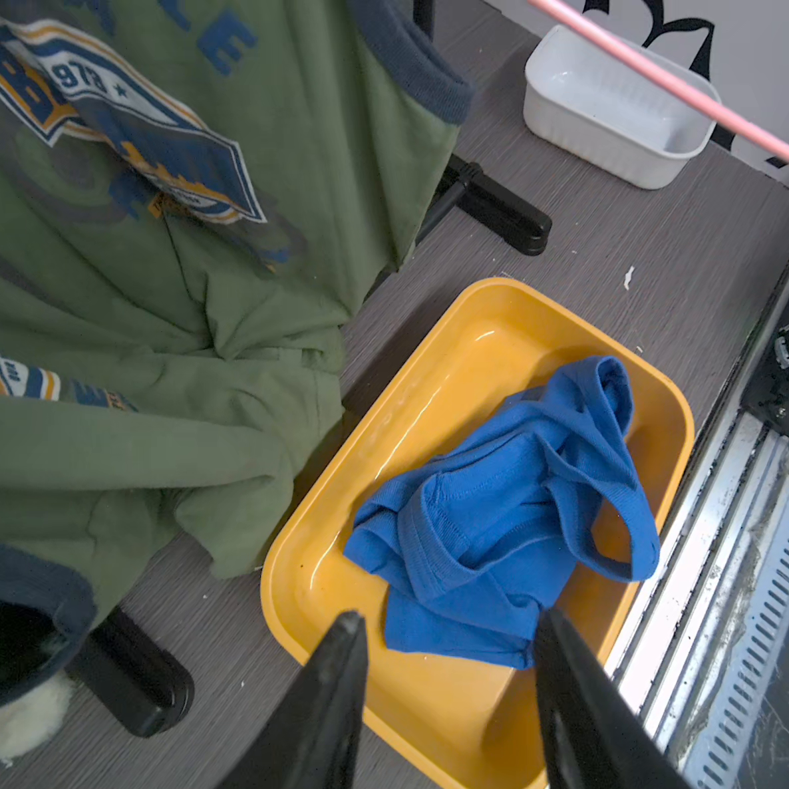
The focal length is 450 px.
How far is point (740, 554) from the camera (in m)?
0.436
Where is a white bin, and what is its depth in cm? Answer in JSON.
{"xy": [628, 109], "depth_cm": 65.3}
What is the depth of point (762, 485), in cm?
46.2
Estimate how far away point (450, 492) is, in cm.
38.1
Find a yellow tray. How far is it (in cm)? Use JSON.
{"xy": [451, 710], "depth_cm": 36.4}
